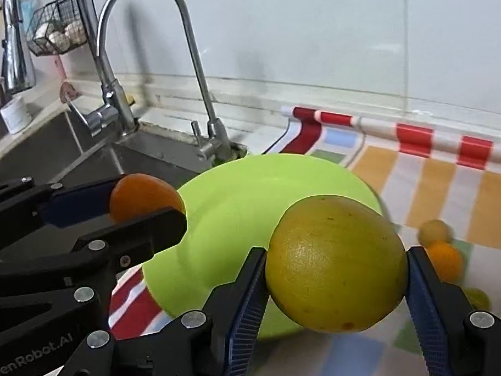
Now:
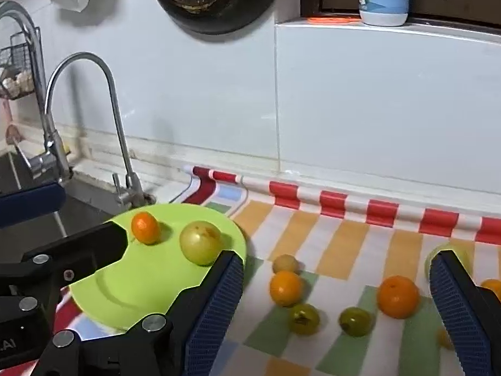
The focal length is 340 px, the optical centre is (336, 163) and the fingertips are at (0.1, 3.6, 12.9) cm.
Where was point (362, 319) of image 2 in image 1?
out of view
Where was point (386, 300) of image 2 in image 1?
out of view
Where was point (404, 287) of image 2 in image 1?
out of view
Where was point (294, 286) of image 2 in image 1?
[452, 260]
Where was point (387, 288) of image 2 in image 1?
out of view
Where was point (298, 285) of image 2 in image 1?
[455, 258]
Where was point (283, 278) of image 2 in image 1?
[439, 251]
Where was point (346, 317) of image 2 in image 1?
out of view
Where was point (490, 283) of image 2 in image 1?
out of view
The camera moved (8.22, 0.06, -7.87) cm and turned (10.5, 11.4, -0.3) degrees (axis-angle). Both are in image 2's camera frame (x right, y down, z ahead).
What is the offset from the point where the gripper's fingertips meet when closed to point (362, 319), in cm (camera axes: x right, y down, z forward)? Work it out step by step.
Match in image 1: out of view, so can't triangulate
Estimated depth ≈ 27.9 cm
Right of the camera ≈ 2.3 cm
Down from the camera ≈ 13.9 cm
From the fingertips = (right, down, depth) - fingertips = (2.3, 13.9, 27.9) - (0.1, 3.6, 12.9) = (2.2, 10.3, 15.0) cm
Between the fingers? no
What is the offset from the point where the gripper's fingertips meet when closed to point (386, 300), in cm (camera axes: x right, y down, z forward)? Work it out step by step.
Match in image 1: out of view, so can't triangulate
Estimated depth ≈ 29.5 cm
Right of the camera ≈ 4.6 cm
Down from the camera ≈ 12.8 cm
From the fingertips = (right, down, depth) - fingertips = (4.6, 12.8, 29.5) - (0.1, 3.6, 12.9) = (4.5, 9.2, 16.6) cm
Between the fingers? no
